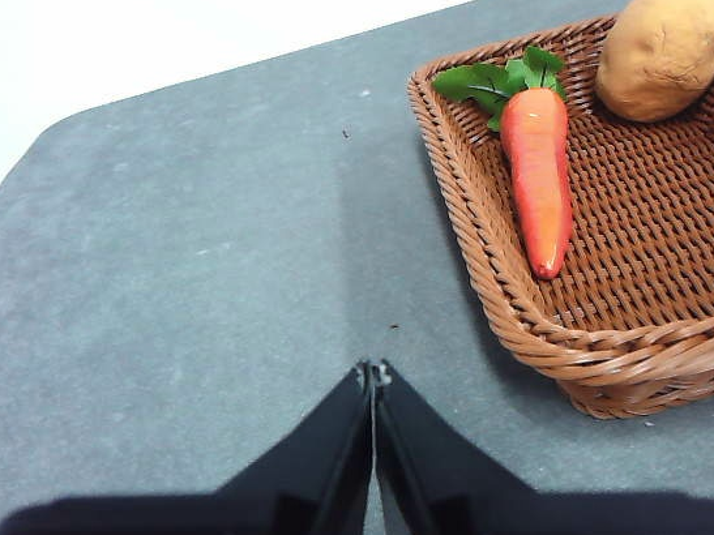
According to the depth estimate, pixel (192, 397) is 29 centimeters from the camera.
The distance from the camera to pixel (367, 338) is 30 centimeters.
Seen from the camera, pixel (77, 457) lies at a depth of 28 centimeters.
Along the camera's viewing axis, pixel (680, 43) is 32 centimeters out.
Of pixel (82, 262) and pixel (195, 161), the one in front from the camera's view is pixel (82, 262).
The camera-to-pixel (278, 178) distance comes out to 46 centimeters.
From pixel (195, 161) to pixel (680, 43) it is 38 centimeters.
